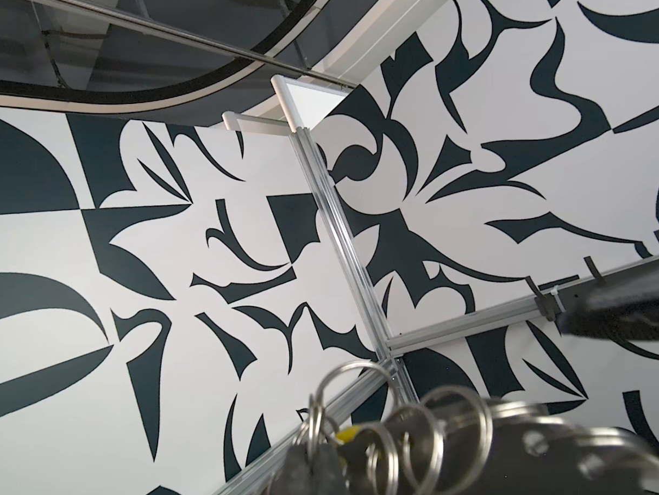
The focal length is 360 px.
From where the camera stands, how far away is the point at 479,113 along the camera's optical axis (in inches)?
24.84

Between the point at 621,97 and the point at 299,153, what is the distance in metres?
0.56

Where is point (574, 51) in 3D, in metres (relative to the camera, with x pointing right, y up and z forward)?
(0.345, 0.258, 0.548)

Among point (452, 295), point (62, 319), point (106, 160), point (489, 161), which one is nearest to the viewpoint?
point (62, 319)

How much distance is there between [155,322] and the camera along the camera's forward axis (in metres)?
0.47

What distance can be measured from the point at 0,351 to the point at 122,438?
15.5 centimetres

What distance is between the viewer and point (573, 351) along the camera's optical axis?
592mm

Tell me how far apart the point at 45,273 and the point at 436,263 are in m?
0.62

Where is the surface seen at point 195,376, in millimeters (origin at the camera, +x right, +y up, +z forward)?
(-186, -167, 489)

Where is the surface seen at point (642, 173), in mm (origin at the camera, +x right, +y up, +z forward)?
(419, 92, 519)

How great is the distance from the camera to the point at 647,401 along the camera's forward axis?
0.55 metres

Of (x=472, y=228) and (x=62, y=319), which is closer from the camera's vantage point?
(x=62, y=319)

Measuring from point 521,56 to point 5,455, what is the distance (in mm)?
803

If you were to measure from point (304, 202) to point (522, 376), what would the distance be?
0.51 meters

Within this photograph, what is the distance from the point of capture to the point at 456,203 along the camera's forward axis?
2.211 feet

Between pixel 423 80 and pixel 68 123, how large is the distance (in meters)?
0.57

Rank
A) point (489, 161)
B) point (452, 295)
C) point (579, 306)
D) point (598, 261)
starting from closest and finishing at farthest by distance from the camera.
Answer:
point (579, 306), point (598, 261), point (489, 161), point (452, 295)

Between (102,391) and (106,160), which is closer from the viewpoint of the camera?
(102,391)

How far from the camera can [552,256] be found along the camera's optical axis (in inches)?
23.40

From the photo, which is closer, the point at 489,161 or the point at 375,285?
the point at 489,161

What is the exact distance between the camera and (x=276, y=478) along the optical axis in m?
0.08

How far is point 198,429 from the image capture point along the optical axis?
468 mm

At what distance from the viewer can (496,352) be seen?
66.5 cm
